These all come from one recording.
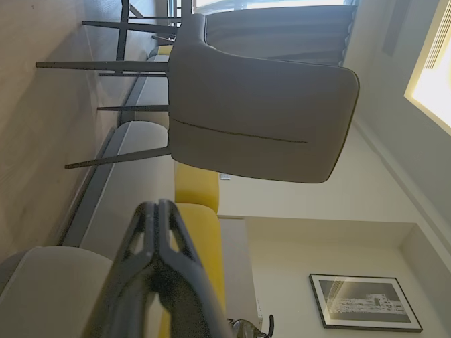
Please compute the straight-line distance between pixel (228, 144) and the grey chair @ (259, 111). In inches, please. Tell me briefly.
I'd say 6.0 inches.
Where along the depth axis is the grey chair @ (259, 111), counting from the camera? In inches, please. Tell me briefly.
I'd say 38.9 inches.
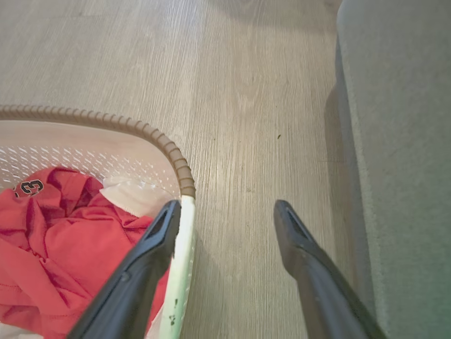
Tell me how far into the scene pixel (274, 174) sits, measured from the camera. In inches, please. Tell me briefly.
About 12.7 inches from the camera.
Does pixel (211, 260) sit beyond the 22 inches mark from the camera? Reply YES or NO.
NO.
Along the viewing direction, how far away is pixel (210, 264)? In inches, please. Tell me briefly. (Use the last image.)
It's 11.3 inches away.
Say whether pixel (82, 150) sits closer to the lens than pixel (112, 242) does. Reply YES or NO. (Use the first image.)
NO.
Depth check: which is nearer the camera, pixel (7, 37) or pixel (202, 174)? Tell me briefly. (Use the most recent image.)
Pixel (202, 174), by the look of it.
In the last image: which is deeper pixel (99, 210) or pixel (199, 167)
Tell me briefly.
Farther: pixel (199, 167)
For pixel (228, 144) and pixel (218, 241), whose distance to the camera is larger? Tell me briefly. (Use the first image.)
My answer is pixel (218, 241).
